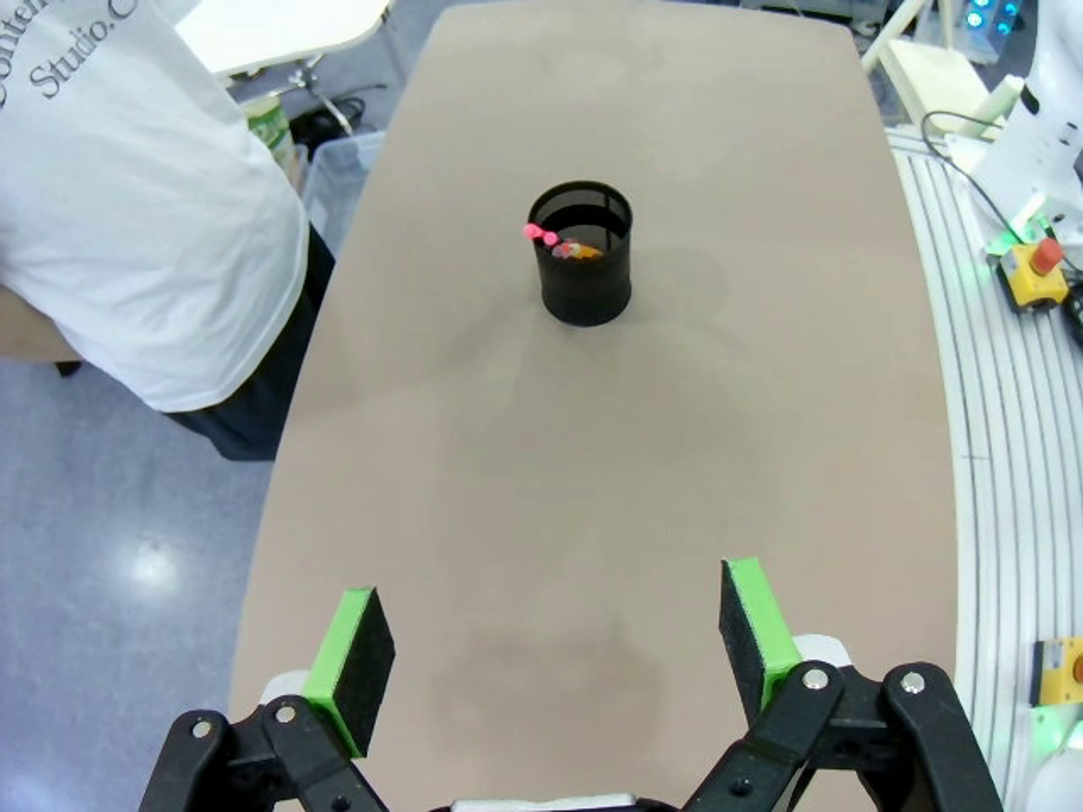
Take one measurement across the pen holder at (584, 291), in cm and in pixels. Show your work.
True span ≈ 12.4 cm
Opposite edges: (580, 181), (580, 325)
Span in the image = 325 − 181 = 144 px
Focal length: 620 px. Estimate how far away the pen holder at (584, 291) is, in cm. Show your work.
Depth = focal length × true span ÷ span in the image = 620 × 12.4 ÷ 144 = 53.4 cm
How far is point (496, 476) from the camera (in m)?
0.497
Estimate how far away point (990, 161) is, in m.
0.659
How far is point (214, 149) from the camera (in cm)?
54.0
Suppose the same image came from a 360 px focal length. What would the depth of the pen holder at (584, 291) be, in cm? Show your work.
Depth = focal length × true span ÷ span in the image = 360 × 12.4 ÷ 144 = 31.0 cm
